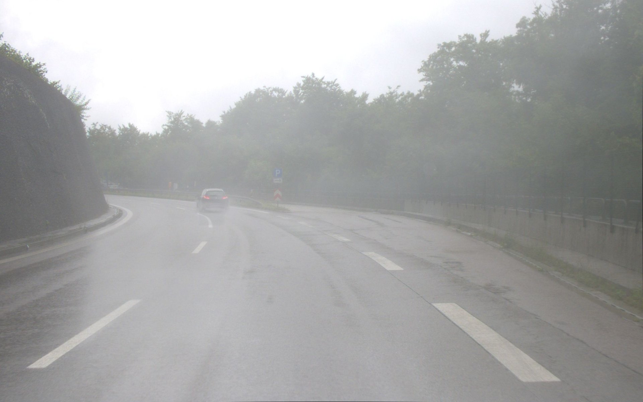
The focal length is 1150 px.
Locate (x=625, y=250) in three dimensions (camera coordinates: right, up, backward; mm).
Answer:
(5248, -903, -19670)

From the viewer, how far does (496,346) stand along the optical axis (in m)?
10.7

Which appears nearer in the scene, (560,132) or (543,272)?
(543,272)

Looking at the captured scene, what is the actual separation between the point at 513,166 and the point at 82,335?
148 feet

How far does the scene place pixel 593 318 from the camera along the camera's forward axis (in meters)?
13.1

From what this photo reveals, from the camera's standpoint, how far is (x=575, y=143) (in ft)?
178

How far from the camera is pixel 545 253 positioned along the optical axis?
77.6 feet

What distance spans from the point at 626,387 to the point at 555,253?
14.4m

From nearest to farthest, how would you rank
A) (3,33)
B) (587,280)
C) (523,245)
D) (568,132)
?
(587,280) < (523,245) < (3,33) < (568,132)

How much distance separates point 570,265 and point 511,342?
398 inches

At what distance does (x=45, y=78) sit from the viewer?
45.6 meters

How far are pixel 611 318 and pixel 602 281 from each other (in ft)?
13.6

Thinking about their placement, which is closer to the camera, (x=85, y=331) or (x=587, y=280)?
(x=85, y=331)

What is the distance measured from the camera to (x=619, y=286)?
16043mm

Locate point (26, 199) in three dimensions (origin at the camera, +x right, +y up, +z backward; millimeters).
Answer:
(-8905, -80, -34908)

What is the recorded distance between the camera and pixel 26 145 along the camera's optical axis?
37405mm

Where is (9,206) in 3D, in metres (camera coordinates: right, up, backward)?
(-8.68, -0.27, -32.11)

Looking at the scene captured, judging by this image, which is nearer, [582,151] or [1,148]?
[1,148]

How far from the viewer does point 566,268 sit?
67.1ft

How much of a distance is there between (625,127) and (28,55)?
76.8 ft

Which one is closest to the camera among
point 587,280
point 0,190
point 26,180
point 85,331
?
point 85,331

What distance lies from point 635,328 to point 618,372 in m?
2.85

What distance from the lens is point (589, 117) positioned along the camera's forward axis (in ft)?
180
